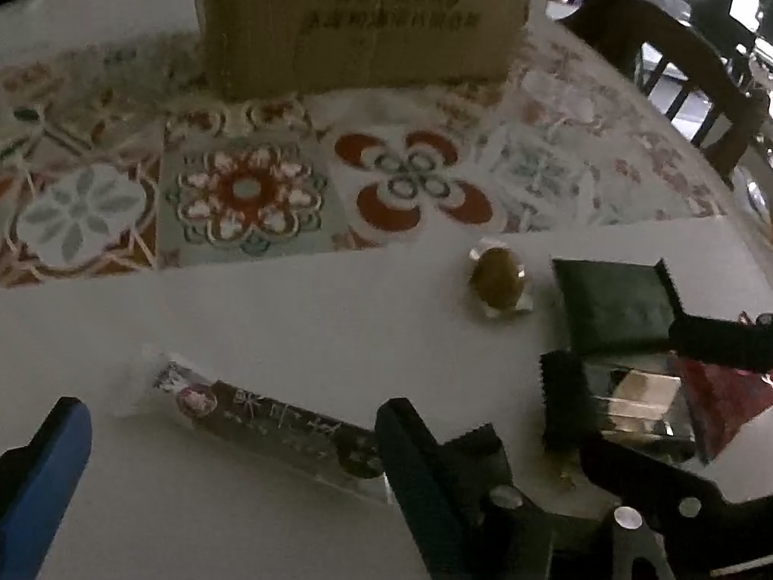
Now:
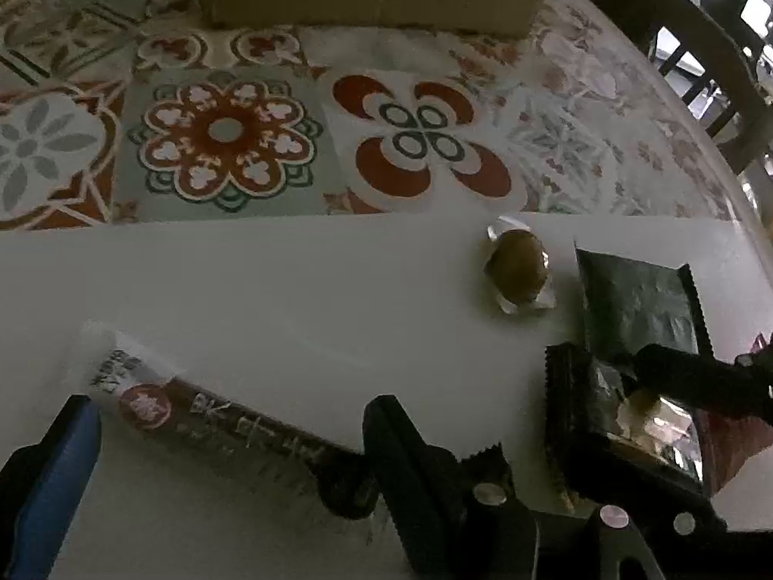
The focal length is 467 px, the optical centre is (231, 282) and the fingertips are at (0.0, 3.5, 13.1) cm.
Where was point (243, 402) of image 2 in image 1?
[272, 397]
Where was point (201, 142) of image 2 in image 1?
[227, 199]
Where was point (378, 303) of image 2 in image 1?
[380, 318]
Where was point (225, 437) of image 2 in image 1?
[261, 420]
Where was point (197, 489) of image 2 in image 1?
[237, 464]
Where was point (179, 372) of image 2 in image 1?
[221, 378]
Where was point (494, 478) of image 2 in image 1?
[505, 474]
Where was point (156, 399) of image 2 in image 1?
[205, 394]
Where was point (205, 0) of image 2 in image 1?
[220, 76]
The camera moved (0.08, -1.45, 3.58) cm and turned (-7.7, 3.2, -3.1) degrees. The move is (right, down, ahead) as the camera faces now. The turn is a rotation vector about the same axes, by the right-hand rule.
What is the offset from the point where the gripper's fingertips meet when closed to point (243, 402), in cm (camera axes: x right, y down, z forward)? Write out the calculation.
Match in image 1: (272, 397)
Lens distortion: small
Without the rotation = (272, 397) rotated by (7.7, -3.2, 3.1) degrees = (241, 333)
Shift in y = 333 - 402 = -69 px
Pixels from centre = 333 - 282 = 51 px
Depth = (focal length * move down - pixels from centre * move ahead) / shift = (467 * (-1.45) - 51 * 3.58) / (-69) = (-677.15 - 182.58) / (-69) = -859.73 / (-69) = 12.5 cm
Right of the camera = (x - centre x) * depth / focal length = (243 - 231) * 12.5 / 467 = 0.3 cm
Down from the camera = (y - centre y) * depth / focal length = (402 - 282) * 12.5 / 467 = 3.2 cm
From the fingertips = (right, down, depth) - fingertips = (0.3, 3.2, 12.5) - (0.0, 3.5, 13.1) = (0.3, -0.3, -0.6) cm
Between the fingers? yes
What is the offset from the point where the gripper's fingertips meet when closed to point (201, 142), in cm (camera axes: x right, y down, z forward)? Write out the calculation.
Match in image 1: (227, 199)
Lens distortion: too large to triangulate
Estimated depth ~ 18.8 cm
Right of the camera ~ -1.2 cm
Down from the camera ~ -5.8 cm
From the fingertips = (right, down, depth) - fingertips = (-1.2, -5.8, 18.8) - (0.0, 3.5, 13.1) = (-1.2, -9.3, 5.7) cm
Between the fingers? no
